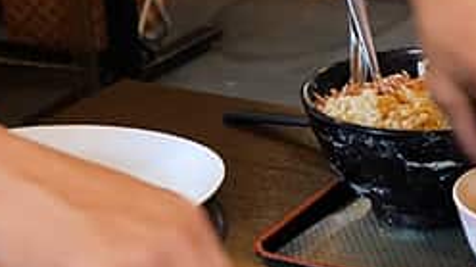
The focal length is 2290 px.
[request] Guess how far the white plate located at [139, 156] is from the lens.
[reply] Estimated at 1.54 m.
